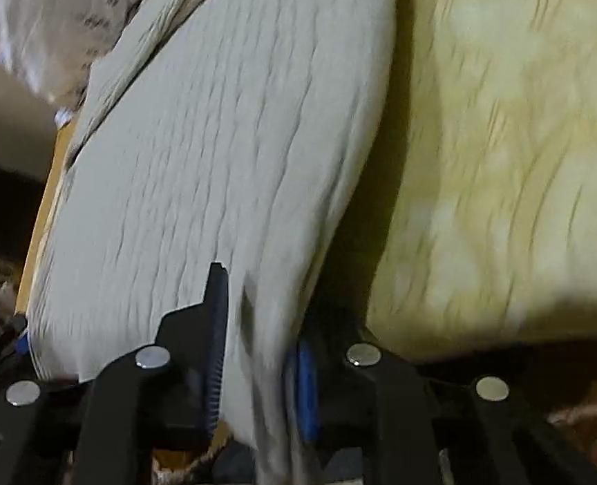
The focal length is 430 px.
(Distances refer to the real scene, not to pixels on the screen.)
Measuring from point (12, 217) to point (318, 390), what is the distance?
5.192 feet

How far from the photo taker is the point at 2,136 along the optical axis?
3.432 ft

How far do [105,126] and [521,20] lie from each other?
413 mm

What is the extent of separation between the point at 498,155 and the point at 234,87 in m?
0.135

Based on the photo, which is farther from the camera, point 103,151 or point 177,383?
point 103,151

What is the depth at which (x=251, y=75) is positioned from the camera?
0.589ft

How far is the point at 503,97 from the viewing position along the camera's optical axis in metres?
0.097

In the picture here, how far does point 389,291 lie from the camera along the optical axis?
0.116 metres

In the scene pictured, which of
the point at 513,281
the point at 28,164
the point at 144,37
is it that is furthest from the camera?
the point at 28,164

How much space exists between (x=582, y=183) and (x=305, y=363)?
0.235 feet

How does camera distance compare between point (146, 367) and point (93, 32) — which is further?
point (93, 32)

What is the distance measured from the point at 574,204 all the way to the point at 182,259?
5.98 inches

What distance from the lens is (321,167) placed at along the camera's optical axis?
0.380 ft

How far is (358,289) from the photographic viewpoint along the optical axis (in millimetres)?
123

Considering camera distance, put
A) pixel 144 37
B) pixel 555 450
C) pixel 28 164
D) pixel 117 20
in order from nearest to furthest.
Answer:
pixel 555 450 < pixel 144 37 < pixel 117 20 < pixel 28 164

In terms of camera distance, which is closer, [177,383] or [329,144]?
[177,383]

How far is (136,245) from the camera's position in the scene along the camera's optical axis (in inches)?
8.95

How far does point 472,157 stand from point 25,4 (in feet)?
2.125

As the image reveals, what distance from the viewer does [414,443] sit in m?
0.063

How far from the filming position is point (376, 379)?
78 millimetres

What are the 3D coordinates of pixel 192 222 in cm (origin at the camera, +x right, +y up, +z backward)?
(-4.7, 0.8, -18.3)

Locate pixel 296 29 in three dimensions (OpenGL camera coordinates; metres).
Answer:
(0.000, 0.088, -0.161)

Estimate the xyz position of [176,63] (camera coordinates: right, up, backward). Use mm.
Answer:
(-87, 128, -276)
